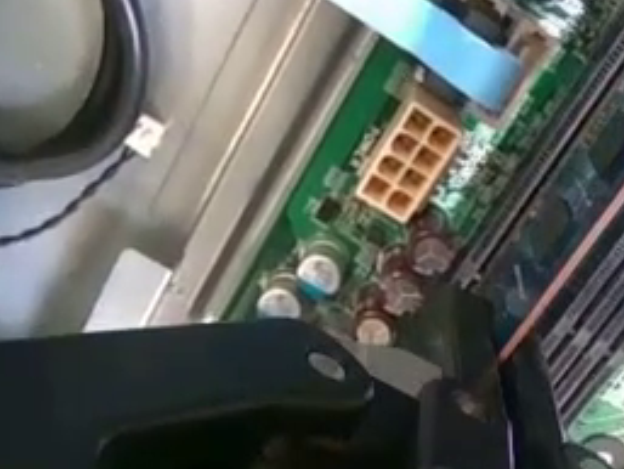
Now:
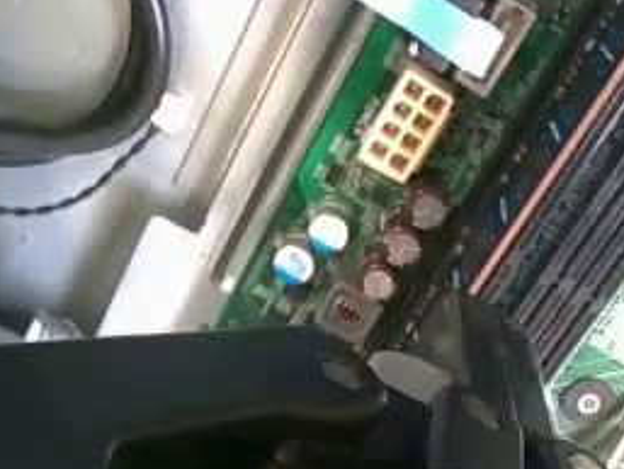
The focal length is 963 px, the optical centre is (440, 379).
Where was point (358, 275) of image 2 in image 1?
[351, 322]
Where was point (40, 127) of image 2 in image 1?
[0, 149]
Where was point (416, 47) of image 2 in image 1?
[422, 73]
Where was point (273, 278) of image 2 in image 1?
[256, 321]
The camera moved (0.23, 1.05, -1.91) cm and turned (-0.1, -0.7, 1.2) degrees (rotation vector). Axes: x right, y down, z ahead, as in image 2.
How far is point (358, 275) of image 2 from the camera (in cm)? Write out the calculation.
In image 1: (351, 322)
Lens distortion: small
With the camera's turn undone = (351, 322) rotated by (0.1, 0.7, -1.2) degrees = (362, 322)
Disparity in y = 322 − 275 = 47 px
Pixels from centre = 322 − 379 = -57 px
Depth = (focal length × move down − pixels from centre × move ahead) ÷ disparity = (963 × 1.05 − (-57) × (-1.91)) ÷ 47 = (1011.15 − 108.87) ÷ 47 = 902.28 ÷ 47 = 19.2 cm
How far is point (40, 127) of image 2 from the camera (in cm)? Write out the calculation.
In image 1: (0, 149)
Lens distortion: small
With the camera's turn undone = (0, 149) rotated by (0.1, 0.7, -1.2) degrees = (9, 158)
Disparity in x = 9 − 40 = -31 px
Pixels from centre = 9 − 440 = -431 px
Depth = (focal length × move right − pixels from centre × move ahead) ÷ disparity = (963 × 0.23 − (-431) × (-1.91)) ÷ (-31) = (221.49 − 823.21) ÷ (-31) = -601.72 ÷ (-31) = 19.4 cm
